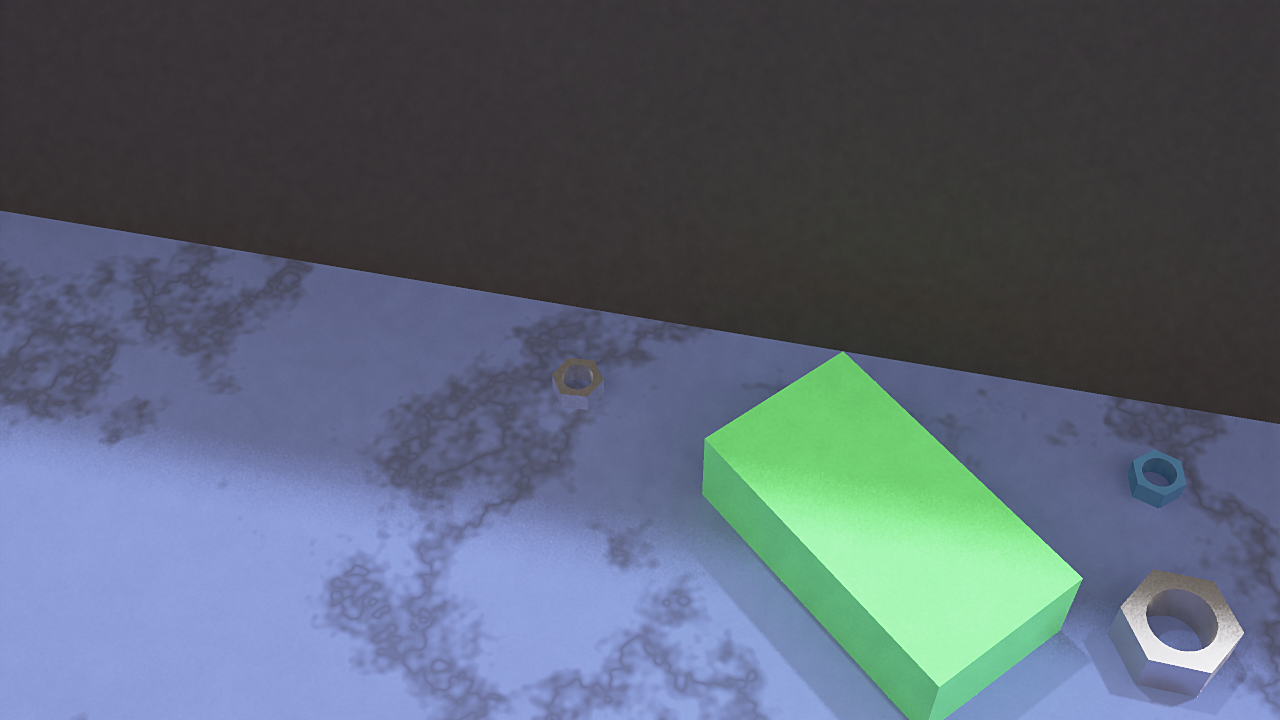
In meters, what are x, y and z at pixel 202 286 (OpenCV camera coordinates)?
(-0.098, -0.016, 0.349)

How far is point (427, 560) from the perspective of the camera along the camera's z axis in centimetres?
30.6

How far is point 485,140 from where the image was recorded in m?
0.31

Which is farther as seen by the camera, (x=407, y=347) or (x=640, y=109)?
(x=407, y=347)

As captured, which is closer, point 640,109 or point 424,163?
point 640,109

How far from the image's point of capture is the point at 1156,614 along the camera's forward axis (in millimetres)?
297

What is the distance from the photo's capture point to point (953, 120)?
0.28 metres

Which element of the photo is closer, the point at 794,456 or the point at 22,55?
the point at 794,456

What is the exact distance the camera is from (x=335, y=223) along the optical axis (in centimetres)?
34.0

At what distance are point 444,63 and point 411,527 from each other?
91 millimetres

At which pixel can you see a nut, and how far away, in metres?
[1162,468], 0.315 metres

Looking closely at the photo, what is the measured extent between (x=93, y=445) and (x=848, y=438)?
15.5 centimetres

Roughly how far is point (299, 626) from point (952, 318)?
14.4 cm

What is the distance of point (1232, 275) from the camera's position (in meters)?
0.29

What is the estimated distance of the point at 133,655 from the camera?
0.962 ft

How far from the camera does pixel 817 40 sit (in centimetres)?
27.1

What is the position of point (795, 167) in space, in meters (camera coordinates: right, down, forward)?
(0.030, -0.037, 0.297)

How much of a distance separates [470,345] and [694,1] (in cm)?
10.1
